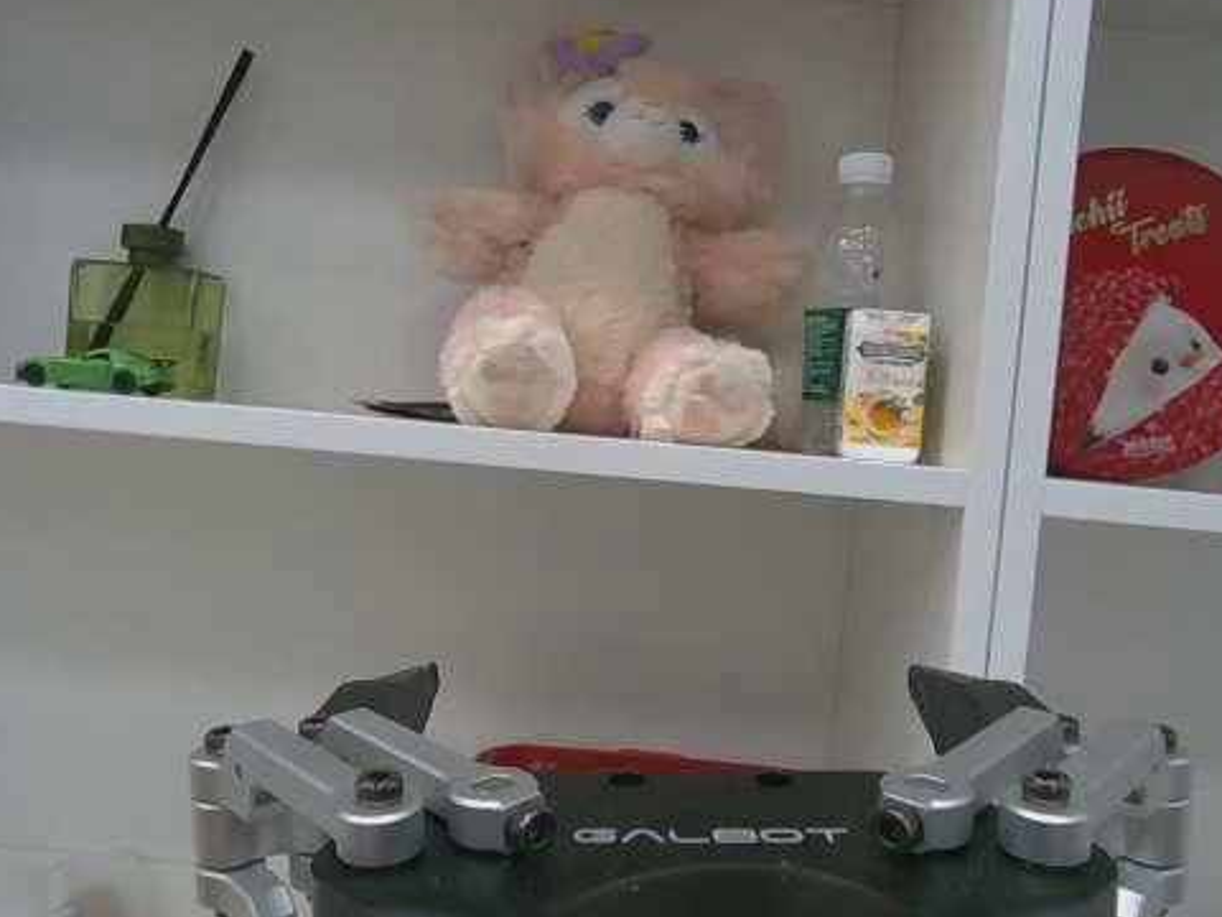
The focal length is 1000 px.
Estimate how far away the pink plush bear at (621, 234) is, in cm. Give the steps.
True size ≈ 22.4 cm
Opposite edges: (428, 218), (796, 249)
Apparent size = sqrt((796 - 428)^2 + (249 - 218)^2) = 369 px
Distance = focal length * true size / apparent size = 1000 * 22.4 / 369 = 60.7 cm
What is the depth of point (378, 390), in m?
0.716
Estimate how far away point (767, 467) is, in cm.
47.8
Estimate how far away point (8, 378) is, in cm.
70.6
